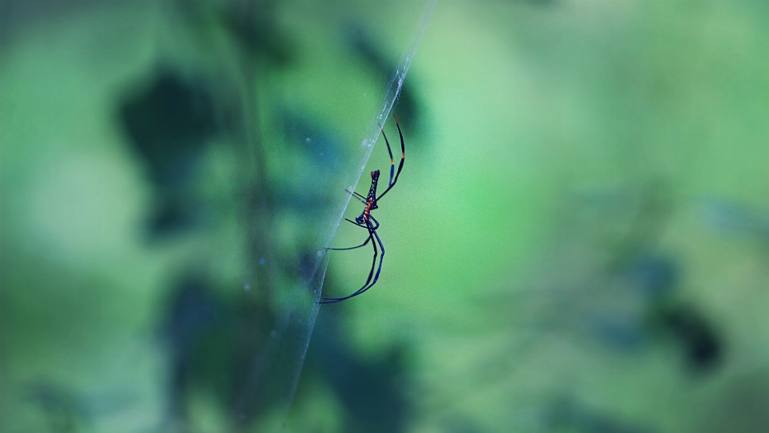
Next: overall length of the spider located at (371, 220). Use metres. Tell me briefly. Around 0.100m, longest side.
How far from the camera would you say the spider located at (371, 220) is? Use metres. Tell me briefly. It's 0.389m away.
